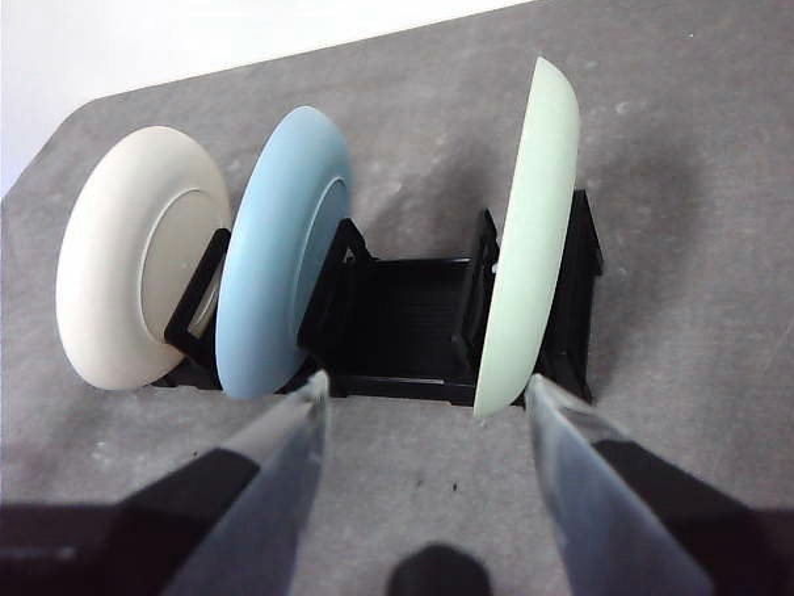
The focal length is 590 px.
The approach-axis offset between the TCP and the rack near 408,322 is 29.5 centimetres.
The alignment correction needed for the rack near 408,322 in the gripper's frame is 1.6 centimetres to the left and 12.2 centimetres down.
